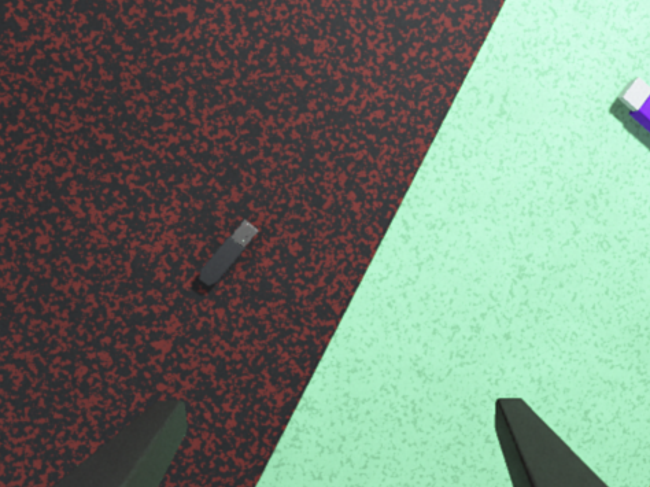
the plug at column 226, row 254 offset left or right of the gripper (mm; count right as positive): -96
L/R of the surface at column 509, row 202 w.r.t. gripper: right
